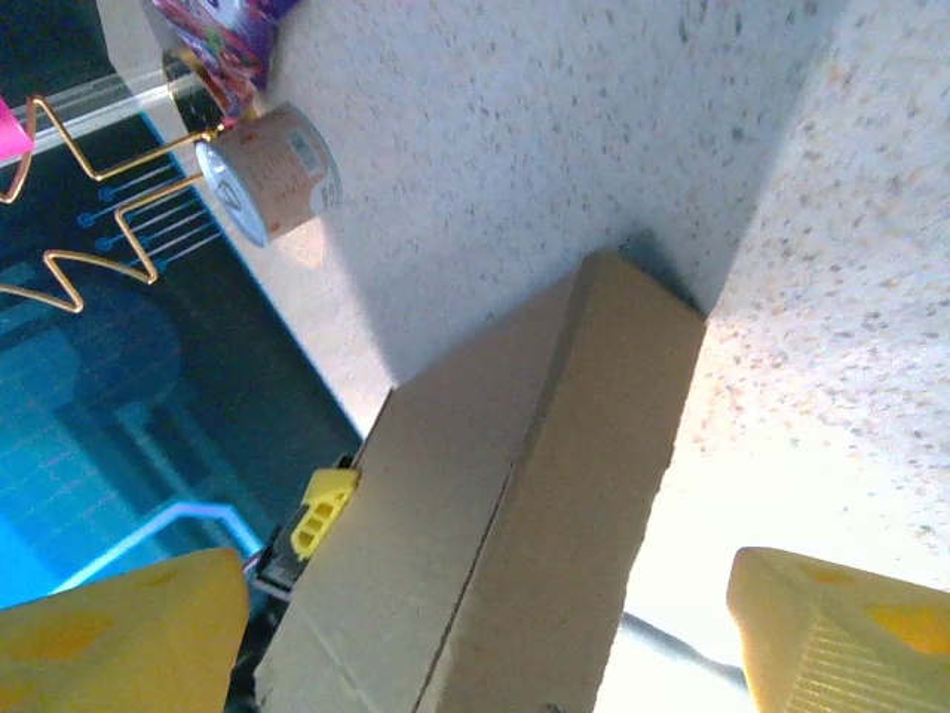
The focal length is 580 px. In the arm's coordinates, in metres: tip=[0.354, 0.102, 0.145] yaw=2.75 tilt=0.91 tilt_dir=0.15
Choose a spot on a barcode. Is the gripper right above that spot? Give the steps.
Barcode: pixel (299, 141)
Where the gripper would land: (870, 219)
Error right in the image ≈ -0.308 m
Error up in the image ≈ -0.099 m, ignoring height (the point only appears above the landing spot because of the viewpoint)
Image right, in the arm's axes = (cos(yaw), sin(yaw)) = (cos(2.75), sin(2.75)) = (-0.924, 0.382)
Image up, in the arm's axes = (-sin(yaw), cos(yaw)) = (-0.382, -0.924)
Move = error right × image right + error up × image up = -0.308 × (-0.924, 0.382) + (-0.099) × (-0.382, -0.924) = (0.322, -0.026) m
Goal = tip + move = (0.354, 0.102) + (0.322, -0.026) = (0.676, 0.076) m
Length of the move = √(0.322² + (-0.026)²) = 0.323 m
Lined up (within 0.02 m)? 0.323 ≥ 0.02, so no
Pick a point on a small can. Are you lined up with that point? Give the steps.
Small can: pixel (269, 170)
Where the gripper would land: (870, 219)
Error right in the image ≈ -0.303 m
Error up in the image ≈ -0.105 m, ignoring height (the point only appears above the landing spot because of the viewpoint)
Image right, in the arm's axes = (cos(yaw), sin(yaw)) = (cos(2.75), sin(2.75)) = (-0.924, 0.382)
Image up, in the arm's axes = (-sin(yaw), cos(yaw)) = (-0.382, -0.924)
Move = error right × image right + error up × image up = -0.303 × (-0.924, 0.382) + (-0.105) × (-0.382, -0.924) = (0.320, -0.019) m
Goal = tip + move = (0.354, 0.102) + (0.320, -0.019) = (0.674, 0.083) m
Length of the move = √(0.320² + (-0.019)²) = 0.321 m
Lined up (within 0.02 m)? 0.321 ≥ 0.02, so no
